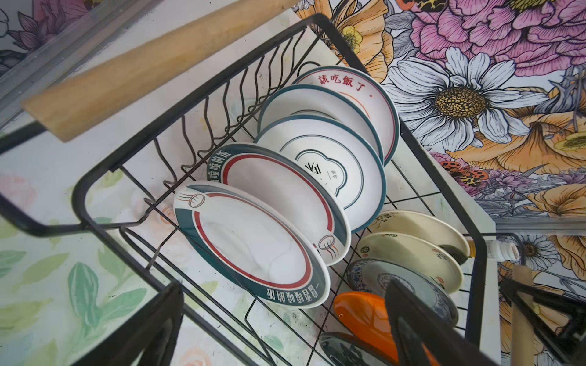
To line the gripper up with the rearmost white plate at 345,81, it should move 8.5 cm to the right and 7.1 cm up.
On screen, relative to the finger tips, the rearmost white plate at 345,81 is higher.
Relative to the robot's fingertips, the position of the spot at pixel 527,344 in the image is lower.
